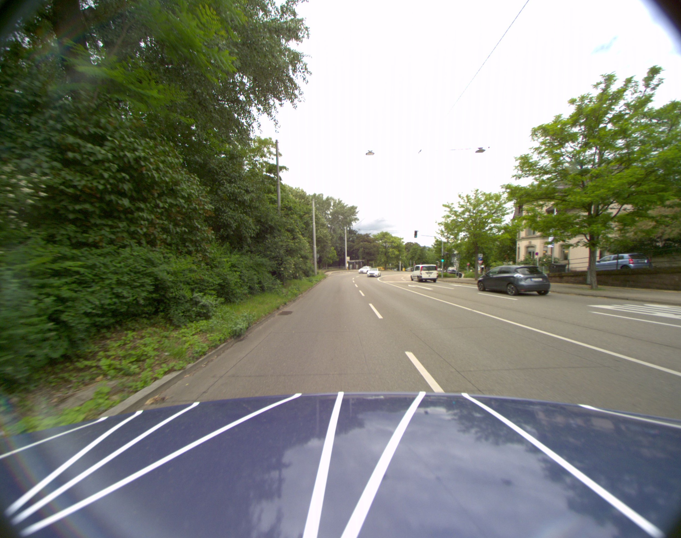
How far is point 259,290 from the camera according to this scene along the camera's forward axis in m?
10.1

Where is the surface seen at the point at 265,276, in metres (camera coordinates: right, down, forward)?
(-3.17, 0.31, 10.16)

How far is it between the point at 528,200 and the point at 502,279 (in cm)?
584

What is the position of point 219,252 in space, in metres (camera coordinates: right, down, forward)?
(-4.17, -0.57, 8.37)

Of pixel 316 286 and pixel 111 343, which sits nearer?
pixel 111 343

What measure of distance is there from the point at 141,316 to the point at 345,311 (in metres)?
6.30

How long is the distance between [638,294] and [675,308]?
3721 mm

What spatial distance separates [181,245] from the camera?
20.6 ft

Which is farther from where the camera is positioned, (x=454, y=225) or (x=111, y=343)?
(x=454, y=225)

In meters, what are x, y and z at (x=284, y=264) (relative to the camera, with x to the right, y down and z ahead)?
(-3.04, -0.25, 13.20)

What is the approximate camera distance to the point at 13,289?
288cm

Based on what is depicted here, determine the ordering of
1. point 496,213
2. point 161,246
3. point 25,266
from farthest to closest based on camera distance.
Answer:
point 496,213 → point 161,246 → point 25,266

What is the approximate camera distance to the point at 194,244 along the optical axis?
20.5 feet

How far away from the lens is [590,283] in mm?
14870

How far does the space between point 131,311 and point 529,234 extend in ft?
143

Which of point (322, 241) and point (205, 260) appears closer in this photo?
point (205, 260)

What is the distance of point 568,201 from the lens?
39.3 ft

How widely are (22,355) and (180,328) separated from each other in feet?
9.06

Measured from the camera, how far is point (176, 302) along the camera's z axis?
511 centimetres

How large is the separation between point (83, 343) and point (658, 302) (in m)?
16.2

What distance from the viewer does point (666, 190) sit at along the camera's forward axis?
36.9ft

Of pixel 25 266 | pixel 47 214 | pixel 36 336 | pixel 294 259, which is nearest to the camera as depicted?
pixel 36 336

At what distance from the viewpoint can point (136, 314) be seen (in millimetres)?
4265
